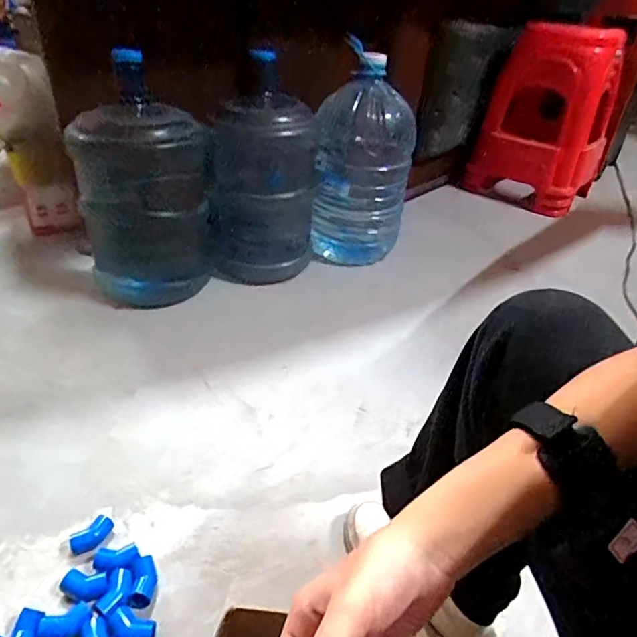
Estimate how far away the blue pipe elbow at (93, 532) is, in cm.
66.6
